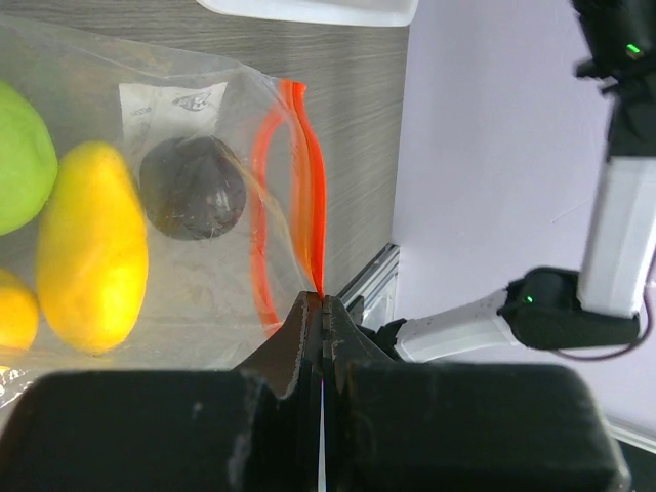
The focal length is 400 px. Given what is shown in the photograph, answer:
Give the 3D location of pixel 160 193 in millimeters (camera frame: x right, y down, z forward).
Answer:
(-139, -45, 330)

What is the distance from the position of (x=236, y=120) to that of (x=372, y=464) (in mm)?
371

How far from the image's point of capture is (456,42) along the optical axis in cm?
71.1

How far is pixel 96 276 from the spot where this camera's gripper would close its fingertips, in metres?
0.15

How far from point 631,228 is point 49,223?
469 mm

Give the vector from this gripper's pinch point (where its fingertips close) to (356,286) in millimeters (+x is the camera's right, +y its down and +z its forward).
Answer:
(56, 56, 631)

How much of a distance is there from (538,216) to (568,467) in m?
0.84

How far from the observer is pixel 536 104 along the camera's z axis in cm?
69.1

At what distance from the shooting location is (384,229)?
0.85 metres

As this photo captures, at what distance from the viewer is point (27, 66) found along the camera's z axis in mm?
233

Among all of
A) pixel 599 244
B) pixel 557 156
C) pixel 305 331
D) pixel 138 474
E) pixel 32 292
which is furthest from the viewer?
pixel 557 156

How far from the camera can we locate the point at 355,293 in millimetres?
776

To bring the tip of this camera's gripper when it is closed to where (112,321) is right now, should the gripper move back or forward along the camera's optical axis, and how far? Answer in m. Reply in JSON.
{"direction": "forward", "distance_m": 0.087}

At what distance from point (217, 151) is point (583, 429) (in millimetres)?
360

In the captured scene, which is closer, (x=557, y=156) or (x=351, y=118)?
(x=351, y=118)

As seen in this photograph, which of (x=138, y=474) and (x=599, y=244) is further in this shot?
(x=599, y=244)

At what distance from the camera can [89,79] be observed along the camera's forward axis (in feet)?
0.87

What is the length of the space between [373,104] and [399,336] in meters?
0.38

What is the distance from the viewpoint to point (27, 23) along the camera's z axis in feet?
0.75

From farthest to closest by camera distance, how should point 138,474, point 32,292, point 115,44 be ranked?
point 115,44, point 32,292, point 138,474

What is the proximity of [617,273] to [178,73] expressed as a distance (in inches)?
17.58

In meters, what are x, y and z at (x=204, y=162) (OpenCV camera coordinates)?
(-0.108, -0.075, 0.349)

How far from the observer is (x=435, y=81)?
75.4 cm

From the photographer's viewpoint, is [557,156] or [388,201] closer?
[557,156]

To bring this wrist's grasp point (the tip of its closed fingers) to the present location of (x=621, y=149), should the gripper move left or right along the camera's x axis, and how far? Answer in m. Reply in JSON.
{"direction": "right", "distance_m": 0.257}

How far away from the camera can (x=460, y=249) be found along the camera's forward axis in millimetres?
876

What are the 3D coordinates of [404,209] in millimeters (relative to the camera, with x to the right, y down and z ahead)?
(168, -86, 899)
